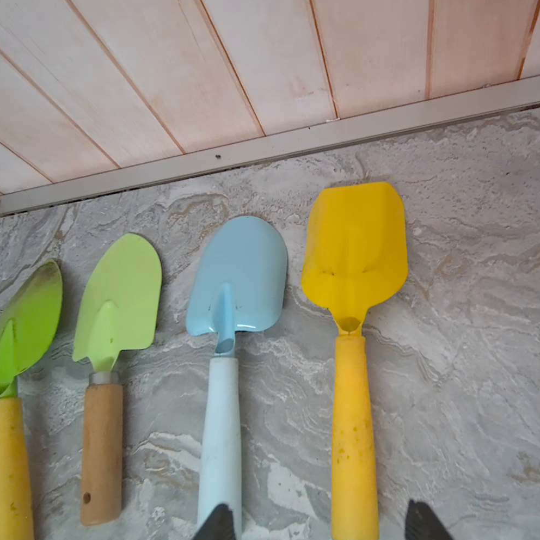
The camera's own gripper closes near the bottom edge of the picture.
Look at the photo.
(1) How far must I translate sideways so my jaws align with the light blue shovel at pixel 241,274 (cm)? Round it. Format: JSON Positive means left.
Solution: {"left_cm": 6}
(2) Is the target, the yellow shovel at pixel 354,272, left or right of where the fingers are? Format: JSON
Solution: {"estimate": "right"}
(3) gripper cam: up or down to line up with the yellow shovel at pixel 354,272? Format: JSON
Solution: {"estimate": "up"}
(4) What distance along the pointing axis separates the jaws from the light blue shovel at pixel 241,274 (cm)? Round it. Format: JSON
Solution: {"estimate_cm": 16}
